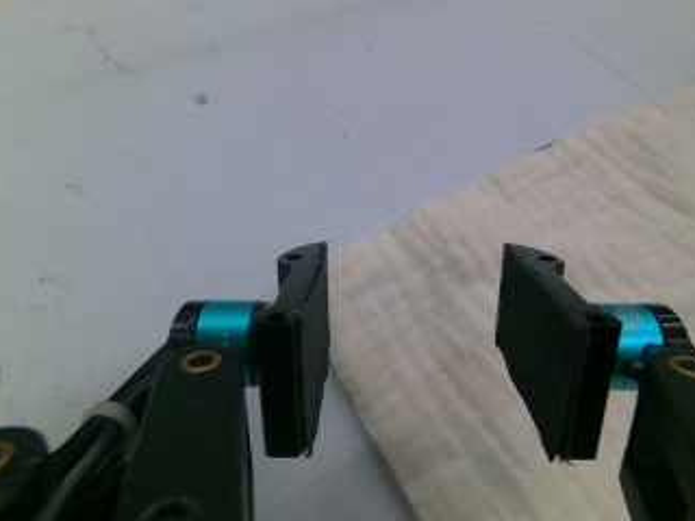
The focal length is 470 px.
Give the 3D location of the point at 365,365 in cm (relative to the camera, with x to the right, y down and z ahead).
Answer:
(0.5, 3.1, 13.7)

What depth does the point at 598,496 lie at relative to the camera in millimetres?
124

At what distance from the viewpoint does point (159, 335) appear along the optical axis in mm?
136

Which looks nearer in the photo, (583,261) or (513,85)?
(583,261)

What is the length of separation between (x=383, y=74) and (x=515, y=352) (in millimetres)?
157

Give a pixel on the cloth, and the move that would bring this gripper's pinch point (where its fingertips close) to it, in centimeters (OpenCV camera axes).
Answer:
(670, 196), offset (12.0, -3.4, 7.7)

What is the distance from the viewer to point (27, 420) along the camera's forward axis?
121mm

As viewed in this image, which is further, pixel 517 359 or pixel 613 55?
pixel 613 55

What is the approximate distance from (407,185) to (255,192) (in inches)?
2.19

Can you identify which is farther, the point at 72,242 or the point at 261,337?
the point at 72,242

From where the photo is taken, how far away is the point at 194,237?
0.154 m

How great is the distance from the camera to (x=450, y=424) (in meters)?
0.131

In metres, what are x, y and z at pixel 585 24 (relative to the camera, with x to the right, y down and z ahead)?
(0.133, -0.132, 0.256)

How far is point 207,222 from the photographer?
0.519ft

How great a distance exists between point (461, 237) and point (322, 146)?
2.51 inches

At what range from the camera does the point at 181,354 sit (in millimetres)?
72

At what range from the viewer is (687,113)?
0.223 m

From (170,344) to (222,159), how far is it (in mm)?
107
